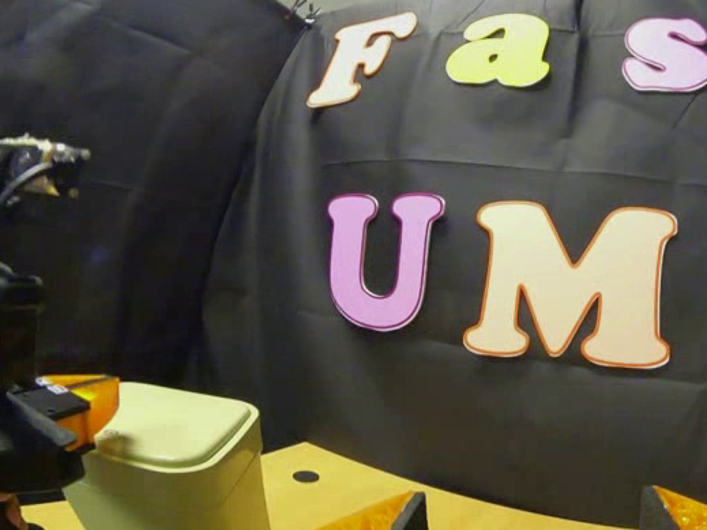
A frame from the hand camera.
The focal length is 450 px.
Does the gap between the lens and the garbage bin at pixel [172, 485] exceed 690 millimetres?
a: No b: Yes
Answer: a: No
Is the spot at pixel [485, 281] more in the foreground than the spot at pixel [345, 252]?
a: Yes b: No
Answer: a: Yes
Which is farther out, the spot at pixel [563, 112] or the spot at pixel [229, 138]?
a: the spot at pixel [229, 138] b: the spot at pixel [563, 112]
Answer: a: the spot at pixel [229, 138]
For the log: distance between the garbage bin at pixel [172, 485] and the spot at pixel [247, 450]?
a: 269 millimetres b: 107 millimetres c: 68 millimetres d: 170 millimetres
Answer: b: 107 millimetres
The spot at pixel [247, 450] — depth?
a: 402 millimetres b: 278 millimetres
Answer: a: 402 millimetres
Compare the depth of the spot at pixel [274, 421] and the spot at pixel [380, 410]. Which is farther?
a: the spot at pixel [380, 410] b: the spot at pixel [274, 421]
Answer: b: the spot at pixel [274, 421]
